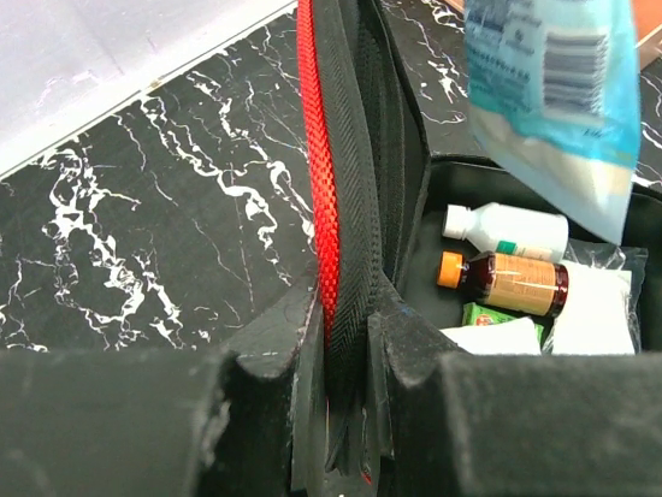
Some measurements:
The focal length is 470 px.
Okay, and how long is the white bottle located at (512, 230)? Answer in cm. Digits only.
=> 10.1
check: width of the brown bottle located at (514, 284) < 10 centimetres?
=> yes
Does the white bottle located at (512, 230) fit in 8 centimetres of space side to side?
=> yes
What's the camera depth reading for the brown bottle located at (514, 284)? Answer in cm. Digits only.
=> 37.3
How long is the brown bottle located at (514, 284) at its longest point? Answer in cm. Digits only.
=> 10.1
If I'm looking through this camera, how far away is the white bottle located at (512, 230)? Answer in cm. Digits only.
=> 39.4
